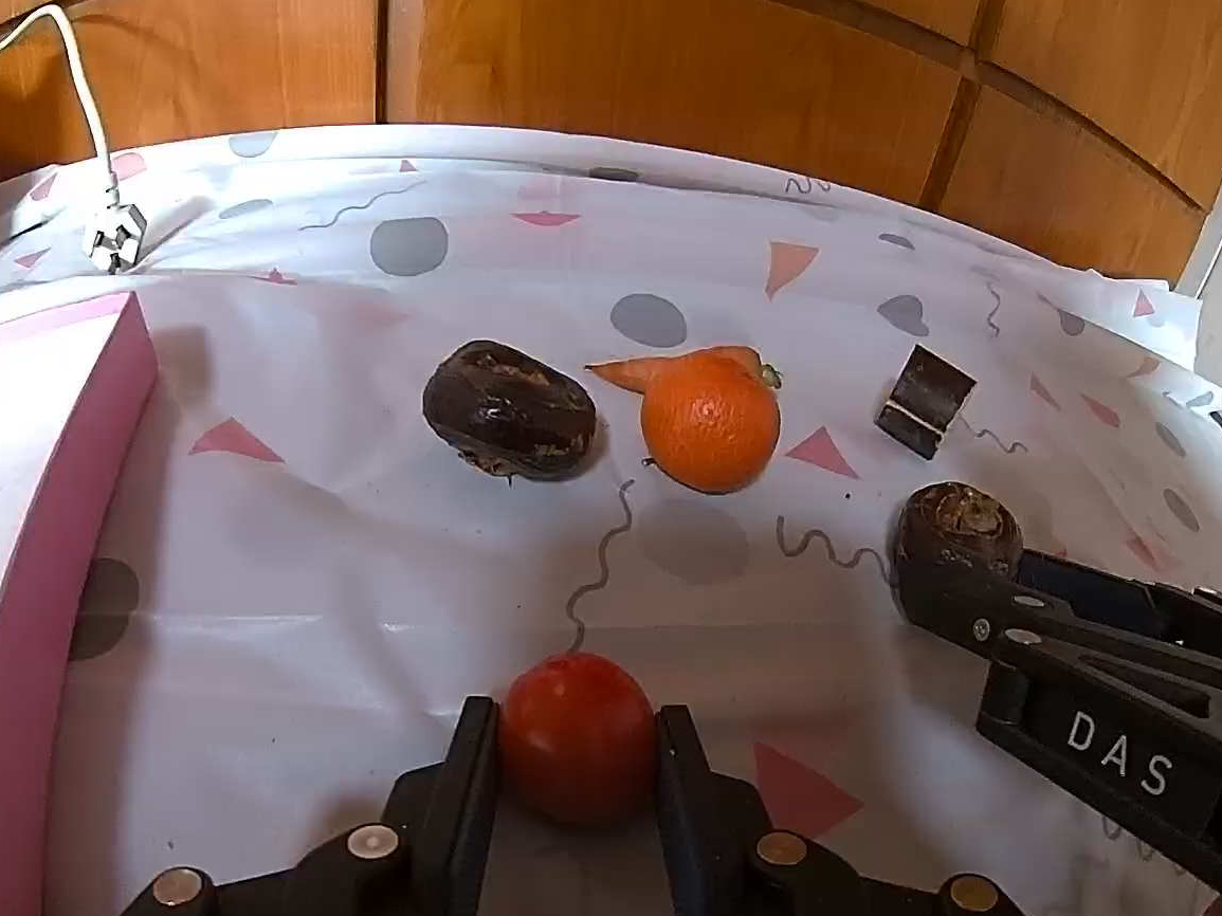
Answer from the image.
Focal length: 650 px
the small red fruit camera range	10.4 centimeters
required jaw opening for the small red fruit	2.7 centimeters
